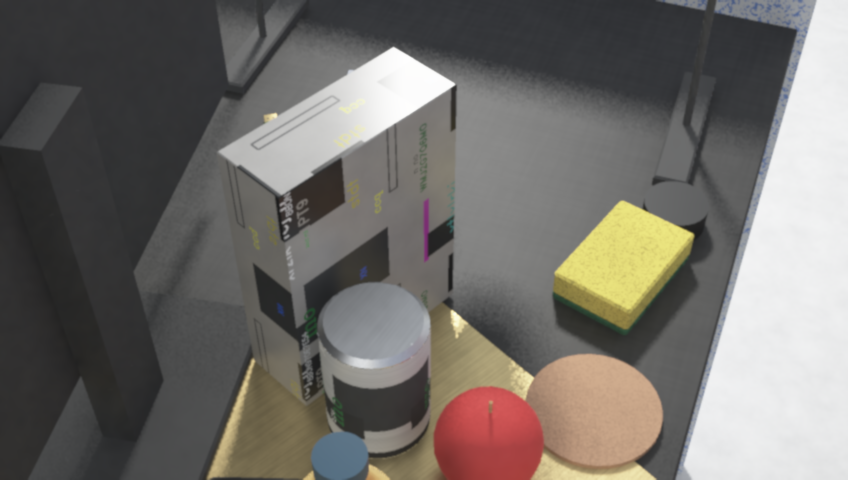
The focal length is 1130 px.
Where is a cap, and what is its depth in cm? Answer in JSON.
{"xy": [678, 205], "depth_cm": 93.9}
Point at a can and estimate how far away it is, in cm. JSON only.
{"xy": [376, 366], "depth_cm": 71.2}
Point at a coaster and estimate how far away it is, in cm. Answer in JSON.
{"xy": [595, 411], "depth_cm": 81.2}
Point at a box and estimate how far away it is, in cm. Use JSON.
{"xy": [342, 206], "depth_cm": 72.4}
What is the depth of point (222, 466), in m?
0.786
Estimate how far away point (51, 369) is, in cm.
70.2
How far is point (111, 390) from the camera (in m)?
0.748
